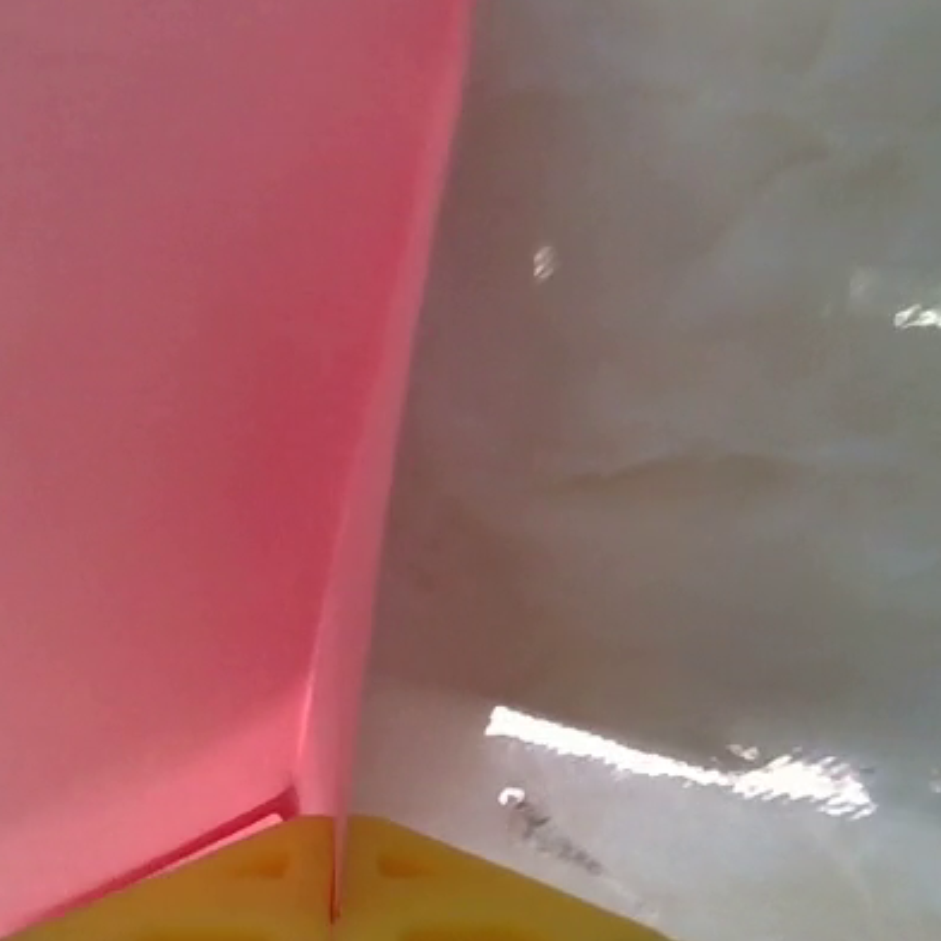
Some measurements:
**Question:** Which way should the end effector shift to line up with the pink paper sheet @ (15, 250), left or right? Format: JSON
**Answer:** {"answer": "left"}

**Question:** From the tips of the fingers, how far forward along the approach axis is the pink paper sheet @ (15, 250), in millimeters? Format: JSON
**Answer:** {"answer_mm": 52}

